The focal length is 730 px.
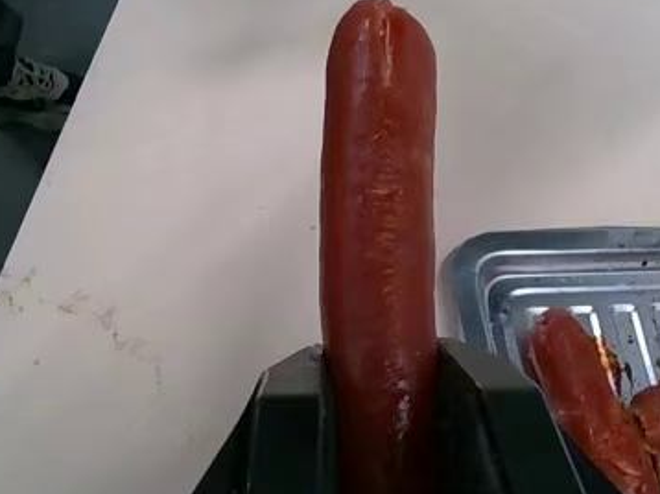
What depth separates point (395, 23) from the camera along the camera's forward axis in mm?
101

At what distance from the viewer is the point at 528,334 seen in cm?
19.9

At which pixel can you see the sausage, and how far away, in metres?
(378, 362), 0.087 metres

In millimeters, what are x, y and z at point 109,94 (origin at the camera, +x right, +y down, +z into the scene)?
(-68, -46, 228)

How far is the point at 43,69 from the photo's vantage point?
1165 mm

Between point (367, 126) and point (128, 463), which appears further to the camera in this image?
point (128, 463)

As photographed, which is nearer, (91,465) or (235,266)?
(91,465)

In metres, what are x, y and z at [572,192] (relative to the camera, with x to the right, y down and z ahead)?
(0.077, -0.017, 0.230)

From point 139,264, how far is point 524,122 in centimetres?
13.3

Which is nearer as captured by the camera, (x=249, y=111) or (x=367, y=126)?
(x=367, y=126)

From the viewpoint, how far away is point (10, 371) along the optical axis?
17.9 cm

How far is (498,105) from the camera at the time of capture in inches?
9.76

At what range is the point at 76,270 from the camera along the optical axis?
0.197 meters

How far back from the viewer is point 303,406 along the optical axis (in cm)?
7.6

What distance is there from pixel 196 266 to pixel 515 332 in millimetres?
91

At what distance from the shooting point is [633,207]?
22.9cm
